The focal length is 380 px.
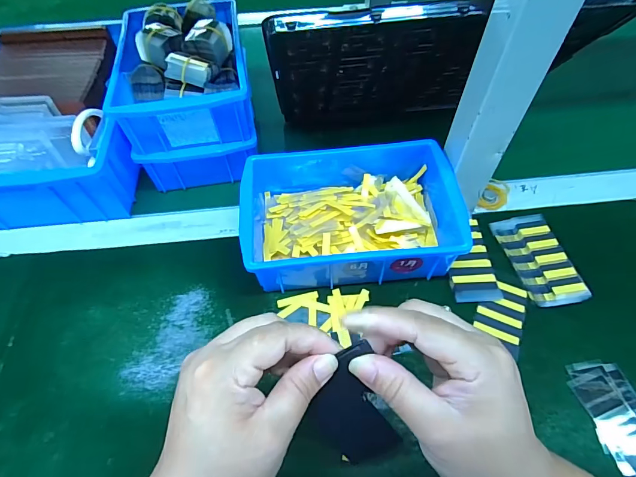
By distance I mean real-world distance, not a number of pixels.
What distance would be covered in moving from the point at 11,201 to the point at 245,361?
0.359m

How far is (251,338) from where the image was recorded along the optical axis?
188 mm

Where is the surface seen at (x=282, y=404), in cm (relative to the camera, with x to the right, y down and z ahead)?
(-1.8, 8.3, 18.8)

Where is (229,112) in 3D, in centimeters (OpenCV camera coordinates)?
(-8.7, -12.3, 37.0)

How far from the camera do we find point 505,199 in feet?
1.403

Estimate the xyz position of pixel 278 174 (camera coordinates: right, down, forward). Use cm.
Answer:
(-4.5, -7.2, 42.5)

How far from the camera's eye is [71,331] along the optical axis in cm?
35.3

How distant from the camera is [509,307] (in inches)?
14.09

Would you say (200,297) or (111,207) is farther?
(111,207)

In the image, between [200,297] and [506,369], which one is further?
[200,297]

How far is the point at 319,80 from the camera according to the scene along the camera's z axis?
411 mm

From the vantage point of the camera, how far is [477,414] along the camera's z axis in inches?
6.98

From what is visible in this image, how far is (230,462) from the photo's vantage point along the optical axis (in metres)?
0.169

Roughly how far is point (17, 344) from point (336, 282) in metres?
0.301

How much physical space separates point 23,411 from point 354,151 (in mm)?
378

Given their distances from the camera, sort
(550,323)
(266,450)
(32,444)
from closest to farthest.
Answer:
(266,450) < (32,444) < (550,323)

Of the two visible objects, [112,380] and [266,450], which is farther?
[112,380]

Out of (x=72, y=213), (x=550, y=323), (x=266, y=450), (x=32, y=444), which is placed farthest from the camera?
(x=72, y=213)

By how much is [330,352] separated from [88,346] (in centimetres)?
25.7

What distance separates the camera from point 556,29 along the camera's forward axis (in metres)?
0.253

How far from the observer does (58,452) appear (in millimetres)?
295

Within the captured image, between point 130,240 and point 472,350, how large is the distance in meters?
0.357

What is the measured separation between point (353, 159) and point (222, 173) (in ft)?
0.497
